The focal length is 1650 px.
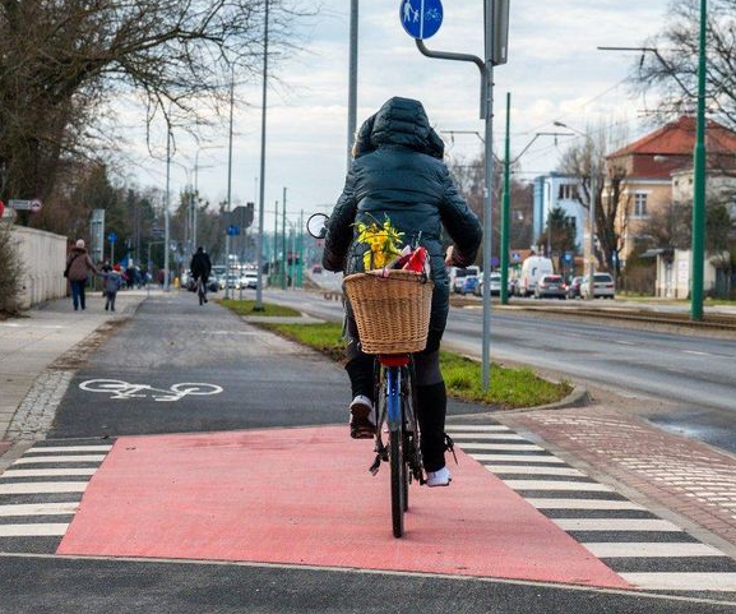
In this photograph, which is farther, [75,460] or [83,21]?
[83,21]

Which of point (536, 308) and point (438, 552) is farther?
point (536, 308)

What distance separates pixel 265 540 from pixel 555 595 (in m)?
1.80

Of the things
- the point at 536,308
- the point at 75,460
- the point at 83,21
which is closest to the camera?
the point at 75,460

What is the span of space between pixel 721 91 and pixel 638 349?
4330 cm

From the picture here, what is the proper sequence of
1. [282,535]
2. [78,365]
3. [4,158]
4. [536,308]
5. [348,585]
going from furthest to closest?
[536,308], [4,158], [78,365], [282,535], [348,585]

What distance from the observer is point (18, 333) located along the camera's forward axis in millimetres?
26042

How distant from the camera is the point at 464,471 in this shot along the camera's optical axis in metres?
10.8

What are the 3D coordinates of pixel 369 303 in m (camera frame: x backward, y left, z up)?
(-7.44, -0.01, 0.02)

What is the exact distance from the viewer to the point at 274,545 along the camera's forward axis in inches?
307

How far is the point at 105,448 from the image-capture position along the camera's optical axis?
11.9 m

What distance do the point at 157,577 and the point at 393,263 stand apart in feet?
5.83

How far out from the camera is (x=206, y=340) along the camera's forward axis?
86.2 ft

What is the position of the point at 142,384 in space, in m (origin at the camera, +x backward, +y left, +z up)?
(-16.90, 2.32, -0.80)

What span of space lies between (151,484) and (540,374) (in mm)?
11267

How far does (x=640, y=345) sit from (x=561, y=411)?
15.9 m

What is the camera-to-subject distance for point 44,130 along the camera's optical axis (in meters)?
27.8

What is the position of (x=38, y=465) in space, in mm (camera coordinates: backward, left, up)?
(-10811, 2163, -1040)

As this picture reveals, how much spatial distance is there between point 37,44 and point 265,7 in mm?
3769

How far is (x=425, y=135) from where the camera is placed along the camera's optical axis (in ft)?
26.7

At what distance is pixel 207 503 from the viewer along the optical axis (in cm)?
916

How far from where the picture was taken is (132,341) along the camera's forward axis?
25368mm

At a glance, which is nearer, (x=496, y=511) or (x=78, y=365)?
(x=496, y=511)
